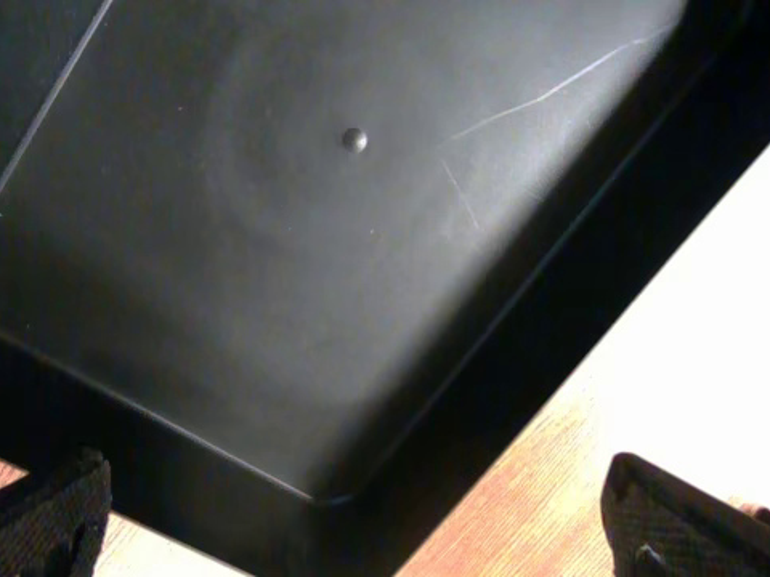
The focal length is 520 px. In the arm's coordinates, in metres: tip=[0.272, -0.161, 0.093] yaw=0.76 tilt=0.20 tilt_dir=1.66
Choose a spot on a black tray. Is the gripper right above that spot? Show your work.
Black tray: pixel (259, 234)
Where the gripper would land: (319, 309)
Offset right in the image ~ -0.021 m
Offset up in the image ~ 0.028 m
Image right, in the arm's axes = (cos(yaw), sin(yaw)) = (cos(0.76), sin(0.76)) = (0.725, 0.689)
Image up, in the arm's axes = (-sin(yaw), cos(yaw)) = (-0.689, 0.725)
Move = offset right * image right + offset up * image up = -0.021 * (0.725, 0.689) + 0.028 * (-0.689, 0.725) = (-0.035, 0.006) m
Goal = tip + move = (0.272, -0.161) + (-0.035, 0.006) = (0.237, -0.155) m
Length of the move = sqrt((-0.035)**2 + 0.006**2) = 0.036 m
Lined up (within 0.02 m)? 0.036 >= 0.02, so no
